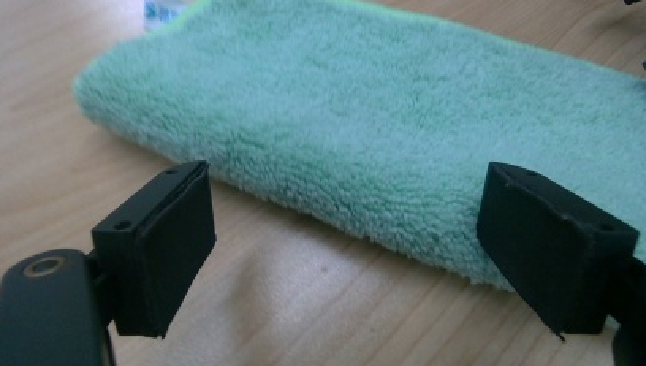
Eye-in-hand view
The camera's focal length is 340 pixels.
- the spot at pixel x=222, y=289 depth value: 119mm
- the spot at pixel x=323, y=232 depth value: 128mm
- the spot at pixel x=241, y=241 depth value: 128mm
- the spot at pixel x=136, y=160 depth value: 147mm
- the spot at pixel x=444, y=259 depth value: 108mm
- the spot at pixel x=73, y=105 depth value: 165mm
